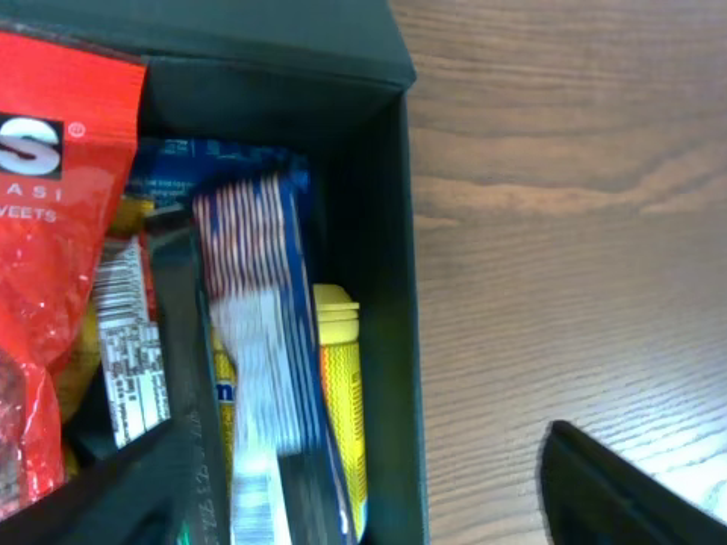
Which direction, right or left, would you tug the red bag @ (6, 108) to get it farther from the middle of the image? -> Left.
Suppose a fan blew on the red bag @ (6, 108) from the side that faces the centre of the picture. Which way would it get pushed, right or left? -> Left.
